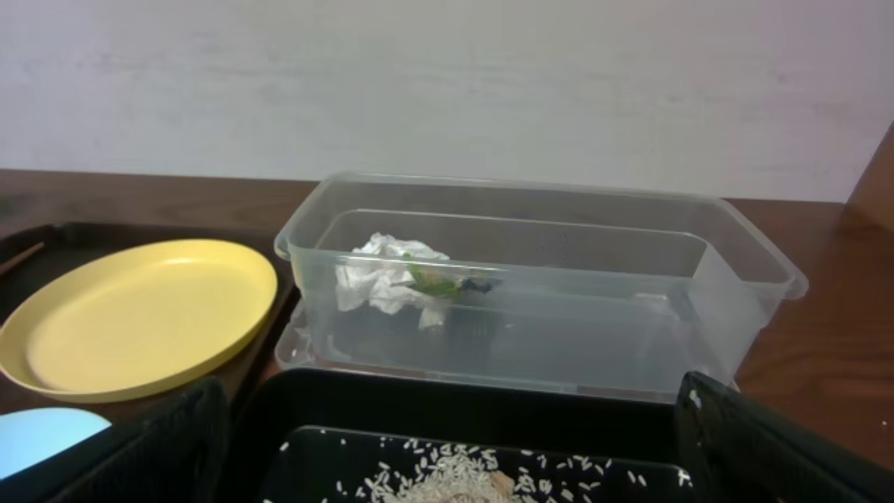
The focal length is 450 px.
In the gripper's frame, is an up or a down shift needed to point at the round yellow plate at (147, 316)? down
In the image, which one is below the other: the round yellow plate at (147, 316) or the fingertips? the fingertips
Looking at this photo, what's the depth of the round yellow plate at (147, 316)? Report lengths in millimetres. 359
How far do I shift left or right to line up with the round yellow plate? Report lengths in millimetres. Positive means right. -238
